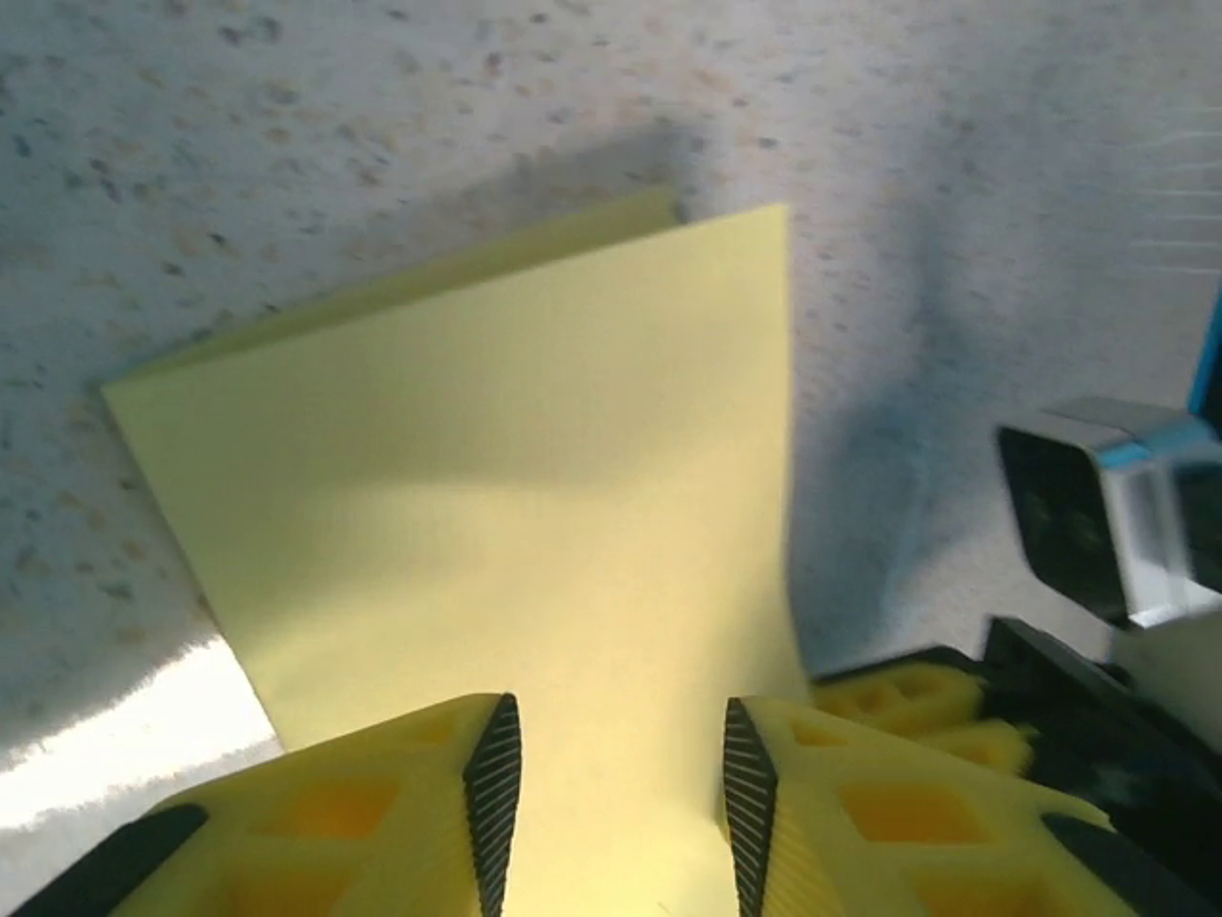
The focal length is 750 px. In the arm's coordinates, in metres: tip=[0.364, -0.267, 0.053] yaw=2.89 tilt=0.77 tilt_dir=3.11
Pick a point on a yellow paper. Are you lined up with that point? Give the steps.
Yellow paper: at (510, 482)
Spot straight below the gripper: (446, 605)
Error right in the image: about 0.014 m
Error up in the image: about 0.019 m
Image right, in the arm's axes = (cos(yaw), sin(yaw)) = (cos(2.89), sin(2.89)) = (-0.969, 0.249)
Image up, in the arm's axes = (-sin(yaw), cos(yaw)) = (-0.249, -0.969)
Move = error right * image right + error up * image up = 0.014 * (-0.969, 0.249) + 0.019 * (-0.249, -0.969) = (-0.018, -0.015) m
New position = tip + move = (0.364, -0.267) + (-0.018, -0.015) = (0.346, -0.282) m
Distance to move = sqrt((-0.018)^2 + (-0.015)^2) = 0.023 m
Lined up (within 0.02 m)? 0.023 >= 0.02, so no
